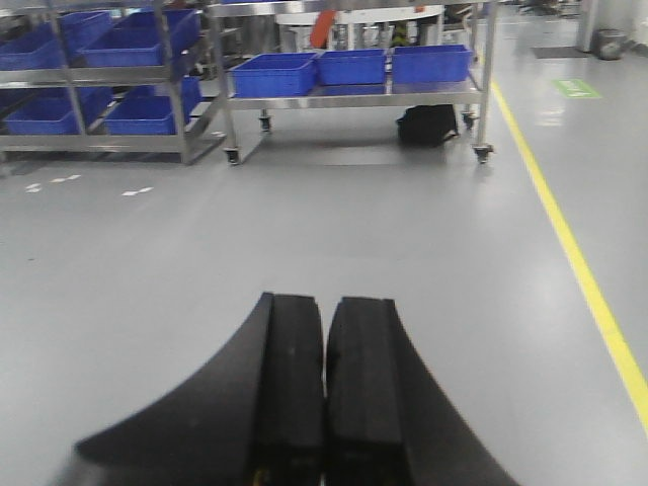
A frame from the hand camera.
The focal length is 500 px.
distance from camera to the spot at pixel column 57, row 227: 7.4 ft
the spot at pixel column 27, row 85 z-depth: 9.5 ft
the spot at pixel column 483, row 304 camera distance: 5.2 ft
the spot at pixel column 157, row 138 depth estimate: 9.5 ft
